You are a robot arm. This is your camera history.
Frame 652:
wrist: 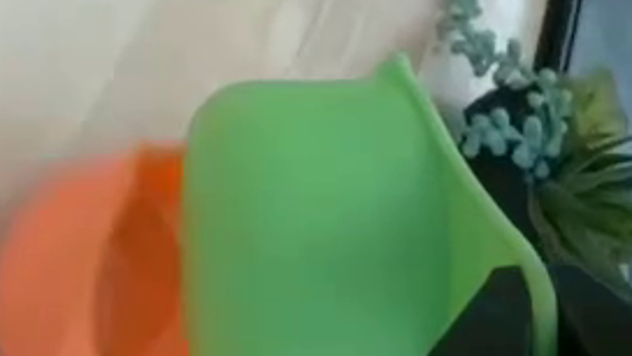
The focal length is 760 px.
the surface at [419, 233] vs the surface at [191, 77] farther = The surface at [191, 77]
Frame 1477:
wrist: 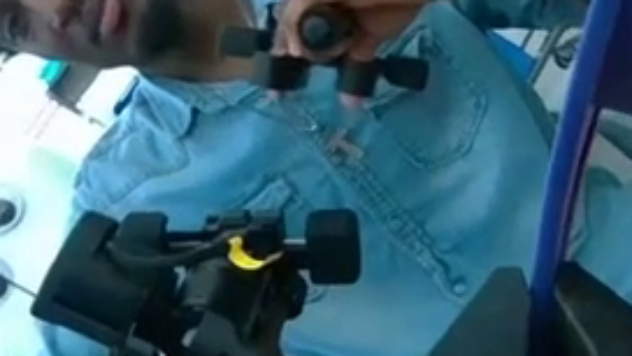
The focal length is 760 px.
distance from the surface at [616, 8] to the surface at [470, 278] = 0.492 m
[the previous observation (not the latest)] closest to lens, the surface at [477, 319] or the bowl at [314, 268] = The surface at [477, 319]
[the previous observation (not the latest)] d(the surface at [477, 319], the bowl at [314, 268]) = 0.059 m
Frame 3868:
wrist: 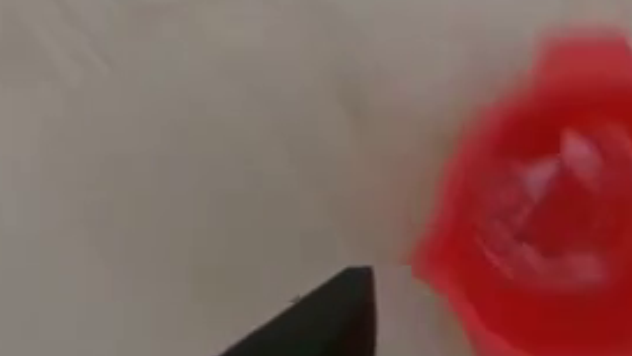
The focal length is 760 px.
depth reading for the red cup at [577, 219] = 0.152 m
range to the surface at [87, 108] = 0.160 m
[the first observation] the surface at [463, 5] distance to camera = 0.384 m
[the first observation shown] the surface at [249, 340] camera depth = 0.145 m
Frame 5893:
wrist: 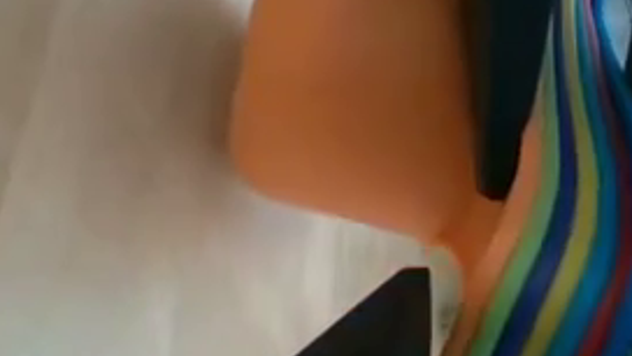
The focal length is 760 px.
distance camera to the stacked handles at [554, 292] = 0.090 m
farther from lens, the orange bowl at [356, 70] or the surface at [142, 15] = The surface at [142, 15]
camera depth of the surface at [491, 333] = 0.092 m
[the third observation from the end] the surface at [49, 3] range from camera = 0.571 m
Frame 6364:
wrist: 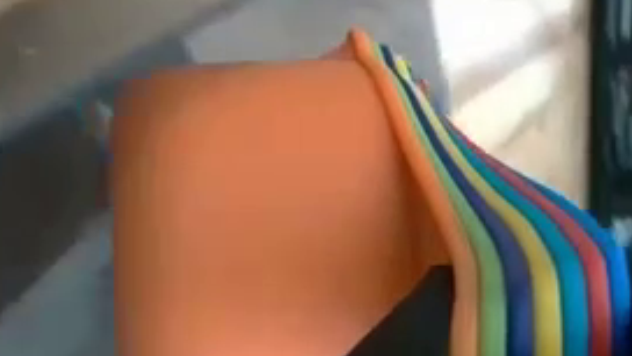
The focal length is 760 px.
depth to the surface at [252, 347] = 0.121 m
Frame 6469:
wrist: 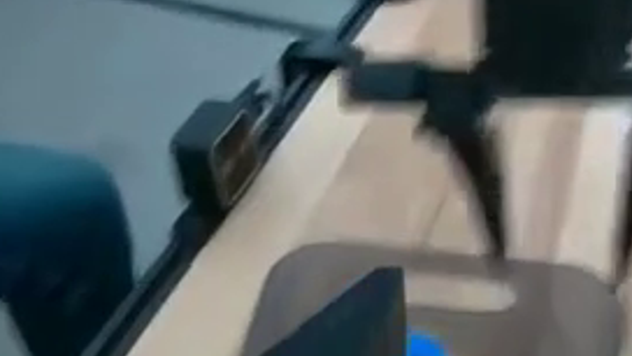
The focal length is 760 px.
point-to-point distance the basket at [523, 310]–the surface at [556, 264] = 0.038 m
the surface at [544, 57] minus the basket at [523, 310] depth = -0.101 m
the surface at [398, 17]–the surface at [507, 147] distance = 0.180 m
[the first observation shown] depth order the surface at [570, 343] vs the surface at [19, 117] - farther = The surface at [19, 117]
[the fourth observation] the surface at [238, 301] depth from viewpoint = 0.187 m
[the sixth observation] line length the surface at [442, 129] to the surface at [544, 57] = 0.058 m
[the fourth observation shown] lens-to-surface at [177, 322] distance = 0.170 m
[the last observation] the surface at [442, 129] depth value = 0.307 m
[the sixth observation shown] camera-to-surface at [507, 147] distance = 0.465 m
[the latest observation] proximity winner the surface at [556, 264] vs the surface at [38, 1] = The surface at [556, 264]
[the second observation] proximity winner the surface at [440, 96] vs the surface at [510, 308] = The surface at [510, 308]
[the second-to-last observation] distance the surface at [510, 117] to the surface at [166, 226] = 0.393 m
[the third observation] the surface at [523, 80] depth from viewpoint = 0.159 m
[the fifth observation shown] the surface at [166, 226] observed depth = 0.125 m
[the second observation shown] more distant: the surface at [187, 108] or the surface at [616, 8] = The surface at [187, 108]
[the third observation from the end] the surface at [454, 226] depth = 0.124 m
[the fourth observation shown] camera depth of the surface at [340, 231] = 0.232 m
